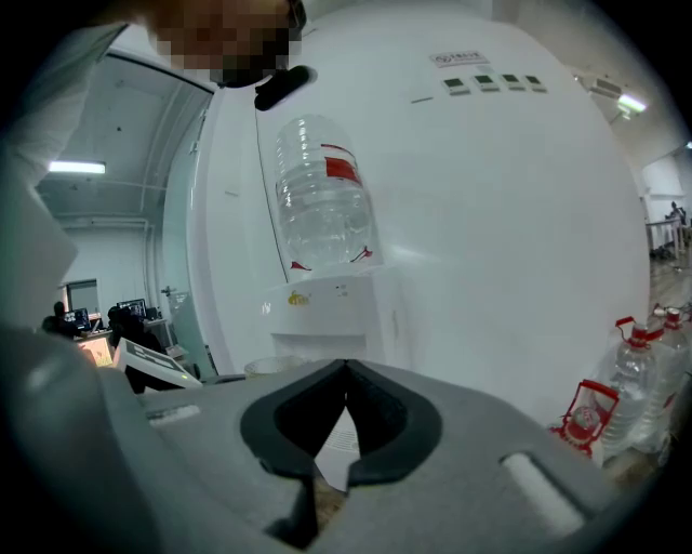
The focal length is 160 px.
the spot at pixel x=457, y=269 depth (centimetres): 43.1
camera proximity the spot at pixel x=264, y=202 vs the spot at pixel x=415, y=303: spot at pixel x=415, y=303
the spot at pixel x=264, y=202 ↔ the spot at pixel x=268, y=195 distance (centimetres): 4.5
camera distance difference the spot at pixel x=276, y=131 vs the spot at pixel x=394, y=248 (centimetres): 16.4
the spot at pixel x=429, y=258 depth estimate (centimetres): 46.5
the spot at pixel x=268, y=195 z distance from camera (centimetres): 70.7
